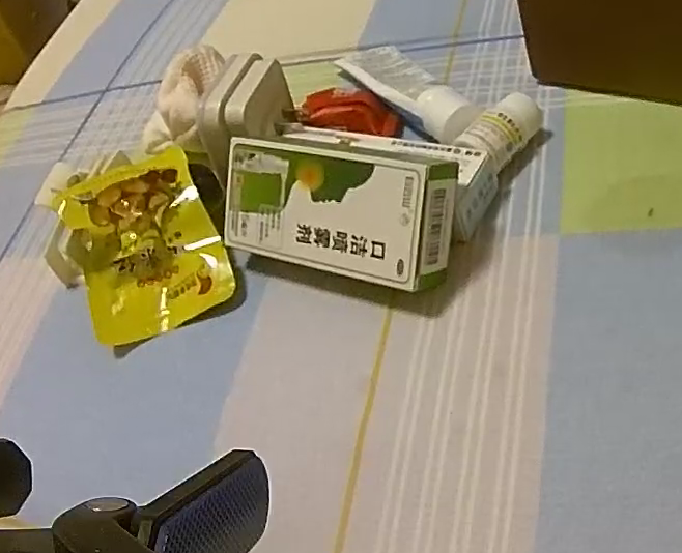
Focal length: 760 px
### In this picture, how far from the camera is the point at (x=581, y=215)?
Roughly 35.7 cm.

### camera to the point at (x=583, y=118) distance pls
40.0 cm from the camera.

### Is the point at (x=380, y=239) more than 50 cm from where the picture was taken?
no

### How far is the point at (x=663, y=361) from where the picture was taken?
29.5 cm.

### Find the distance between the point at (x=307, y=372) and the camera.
Its depth is about 35.3 cm.

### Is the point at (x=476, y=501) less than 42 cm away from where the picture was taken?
yes

